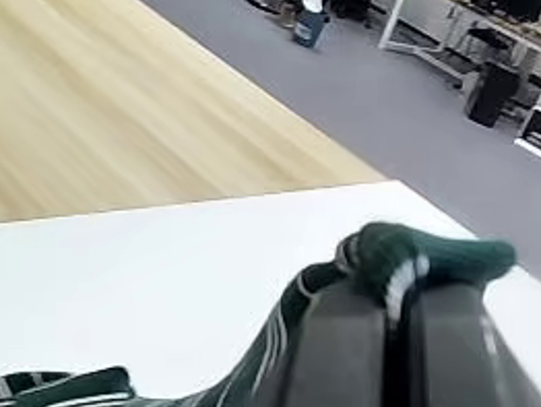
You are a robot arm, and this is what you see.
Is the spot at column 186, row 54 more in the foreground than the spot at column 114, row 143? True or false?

False.

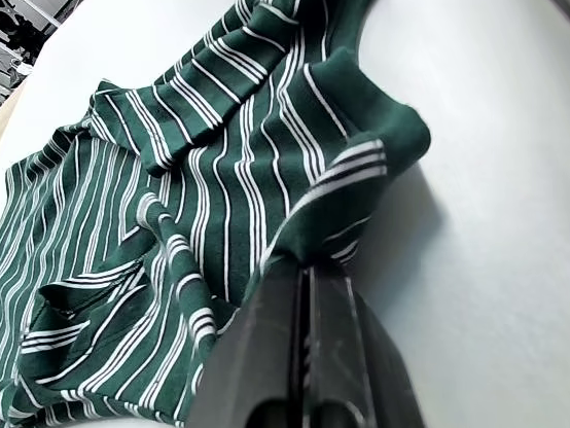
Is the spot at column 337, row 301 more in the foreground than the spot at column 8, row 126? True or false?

True.

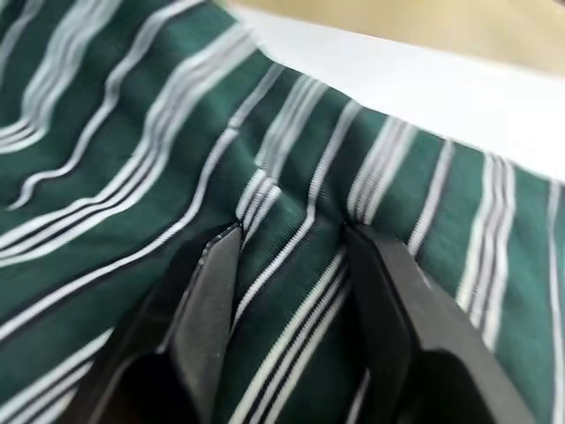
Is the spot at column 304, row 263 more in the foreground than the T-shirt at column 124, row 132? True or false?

True.

